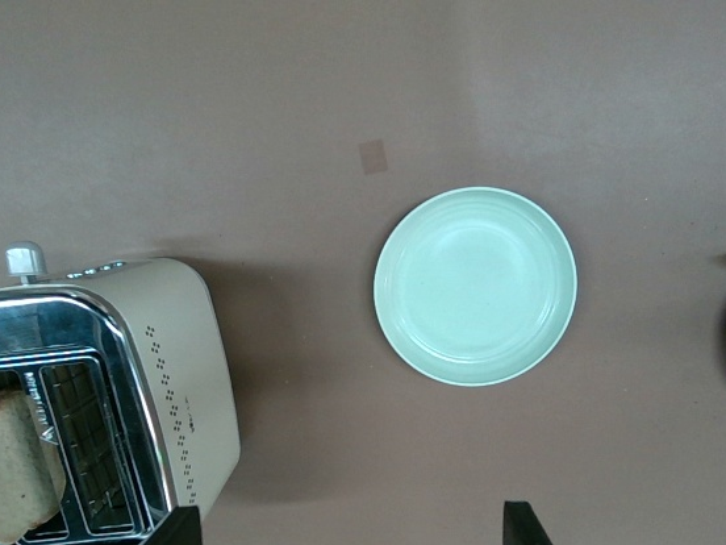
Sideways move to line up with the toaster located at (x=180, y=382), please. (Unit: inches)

6.3 to the left

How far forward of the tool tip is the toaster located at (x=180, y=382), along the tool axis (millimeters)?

252

